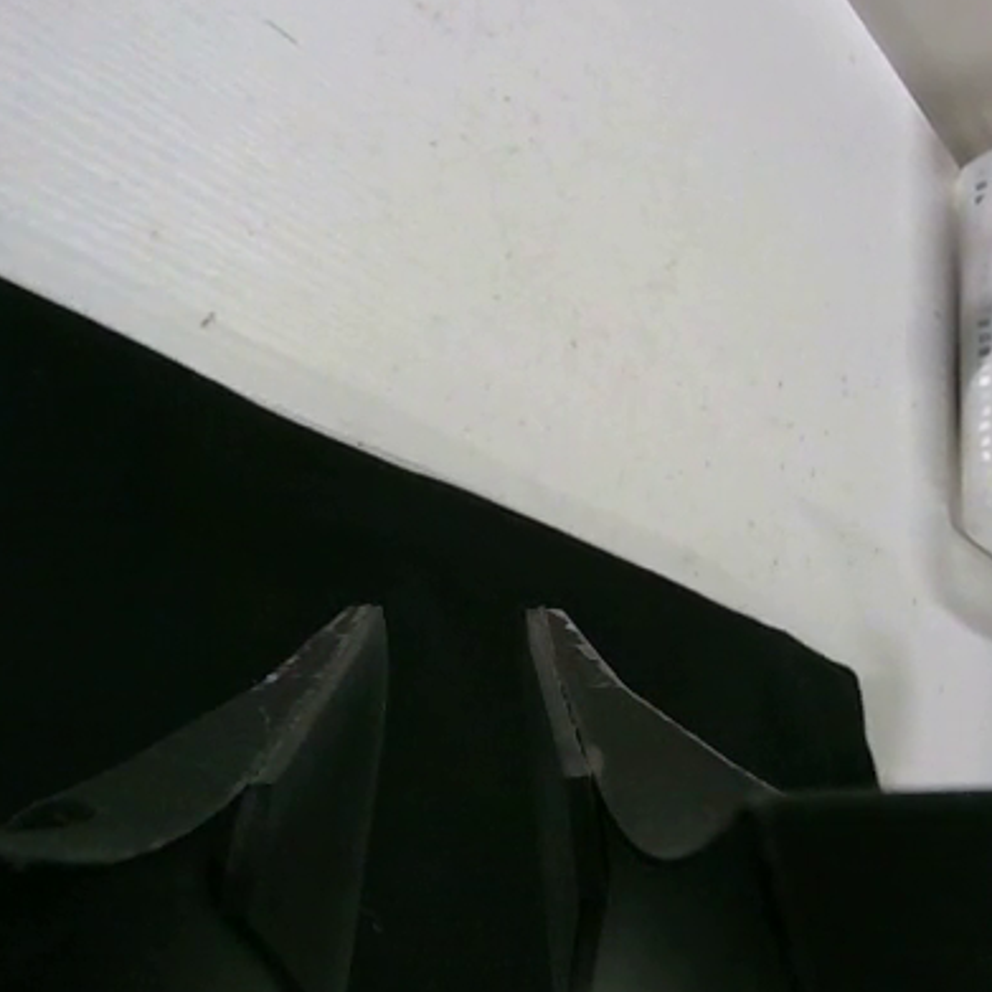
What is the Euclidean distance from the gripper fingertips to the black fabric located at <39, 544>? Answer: My estimate: 104 mm.
